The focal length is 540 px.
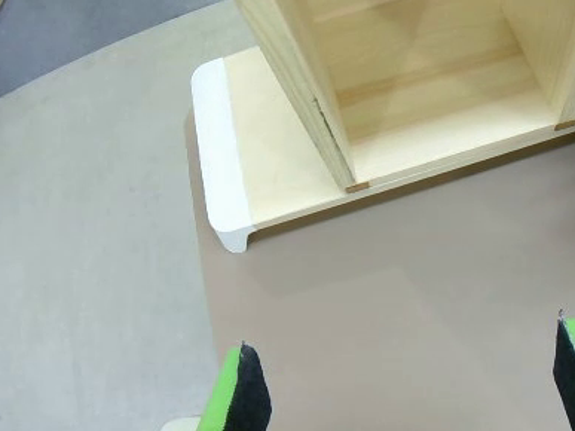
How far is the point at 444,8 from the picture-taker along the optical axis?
1.576ft

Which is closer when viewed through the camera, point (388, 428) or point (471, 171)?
point (388, 428)

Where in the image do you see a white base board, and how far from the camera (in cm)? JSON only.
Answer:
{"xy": [217, 162], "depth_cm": 51.5}

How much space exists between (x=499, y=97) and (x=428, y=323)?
0.693 feet

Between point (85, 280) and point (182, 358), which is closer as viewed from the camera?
point (182, 358)

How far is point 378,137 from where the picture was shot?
0.457 meters

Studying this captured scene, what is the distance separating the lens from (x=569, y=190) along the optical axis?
0.459 metres

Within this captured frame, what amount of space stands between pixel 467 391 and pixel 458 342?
45 millimetres

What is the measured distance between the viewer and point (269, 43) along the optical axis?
263mm

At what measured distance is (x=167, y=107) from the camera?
2.235ft

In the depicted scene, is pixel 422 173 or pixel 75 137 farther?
pixel 75 137

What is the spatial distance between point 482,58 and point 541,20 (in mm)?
86

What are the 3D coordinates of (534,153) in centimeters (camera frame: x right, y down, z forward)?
(23.7, -5.9, 48.0)

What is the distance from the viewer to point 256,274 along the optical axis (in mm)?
524

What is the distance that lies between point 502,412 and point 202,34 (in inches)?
23.45

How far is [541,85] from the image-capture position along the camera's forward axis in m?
0.425

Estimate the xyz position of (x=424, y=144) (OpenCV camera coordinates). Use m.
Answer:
(0.115, -0.060, 0.442)

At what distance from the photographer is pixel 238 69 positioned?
55.1 centimetres
